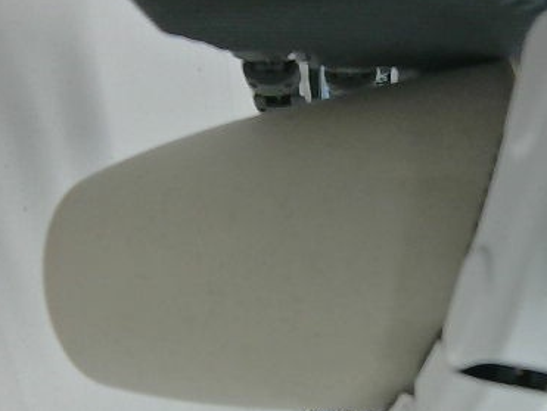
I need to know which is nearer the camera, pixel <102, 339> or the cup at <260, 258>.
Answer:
The closer one is the cup at <260, 258>.
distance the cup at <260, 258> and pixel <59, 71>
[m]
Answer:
The distance is about 0.224 meters.
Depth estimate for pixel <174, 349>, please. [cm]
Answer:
I'd estimate 12.7 centimeters.
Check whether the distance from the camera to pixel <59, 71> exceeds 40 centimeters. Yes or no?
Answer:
no
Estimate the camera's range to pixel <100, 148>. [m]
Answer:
Roughly 0.339 meters.
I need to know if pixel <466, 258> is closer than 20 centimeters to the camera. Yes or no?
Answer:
yes
